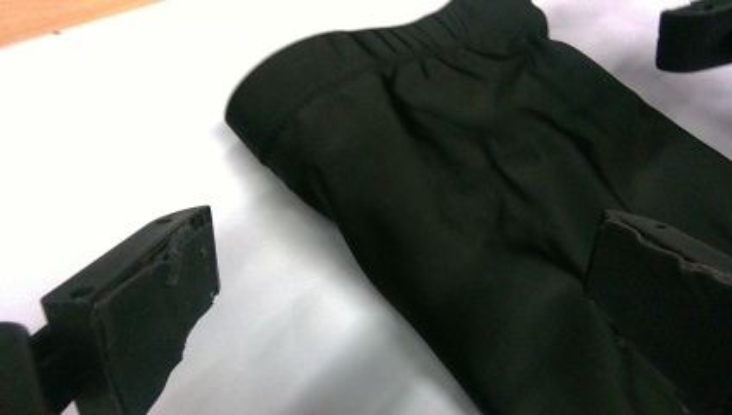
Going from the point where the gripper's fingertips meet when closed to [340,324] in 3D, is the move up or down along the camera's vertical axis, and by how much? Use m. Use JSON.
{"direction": "down", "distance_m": 0.031}

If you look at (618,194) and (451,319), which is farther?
(618,194)

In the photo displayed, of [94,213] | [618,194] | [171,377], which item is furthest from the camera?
[618,194]

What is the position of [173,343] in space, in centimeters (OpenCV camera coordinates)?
(-3.7, 2.6, 7.1)

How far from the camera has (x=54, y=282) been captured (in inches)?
4.70

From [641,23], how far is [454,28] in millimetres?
170

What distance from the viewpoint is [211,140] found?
157mm

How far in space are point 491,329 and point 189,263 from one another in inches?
3.69

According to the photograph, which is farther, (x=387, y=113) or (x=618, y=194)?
(x=618, y=194)

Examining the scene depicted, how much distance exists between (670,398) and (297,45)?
0.538 feet

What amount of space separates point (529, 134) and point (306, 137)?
10.6cm

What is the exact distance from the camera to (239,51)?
0.617ft

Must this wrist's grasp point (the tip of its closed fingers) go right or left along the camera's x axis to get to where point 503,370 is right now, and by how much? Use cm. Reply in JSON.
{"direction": "right", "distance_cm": 3.4}

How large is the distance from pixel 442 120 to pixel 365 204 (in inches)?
2.17

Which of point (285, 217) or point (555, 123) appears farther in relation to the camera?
point (555, 123)

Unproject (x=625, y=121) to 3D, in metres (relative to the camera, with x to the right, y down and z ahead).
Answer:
(0.134, -0.044, 0.192)

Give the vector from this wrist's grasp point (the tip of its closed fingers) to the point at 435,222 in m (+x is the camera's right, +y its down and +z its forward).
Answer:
(0.015, -0.002, 0.018)

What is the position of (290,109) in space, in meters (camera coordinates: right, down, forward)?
(-0.027, -0.035, 0.132)

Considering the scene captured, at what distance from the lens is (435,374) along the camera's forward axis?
0.12 meters

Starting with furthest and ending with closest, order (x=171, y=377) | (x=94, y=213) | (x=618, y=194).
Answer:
(x=618, y=194) → (x=94, y=213) → (x=171, y=377)

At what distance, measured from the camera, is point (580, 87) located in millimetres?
194

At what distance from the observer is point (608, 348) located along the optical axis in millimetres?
117

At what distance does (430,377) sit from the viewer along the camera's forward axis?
120 millimetres

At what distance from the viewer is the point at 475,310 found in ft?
0.41

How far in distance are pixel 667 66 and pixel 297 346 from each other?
0.548 ft

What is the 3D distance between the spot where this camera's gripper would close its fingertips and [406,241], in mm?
13

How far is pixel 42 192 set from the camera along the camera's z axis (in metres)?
0.13
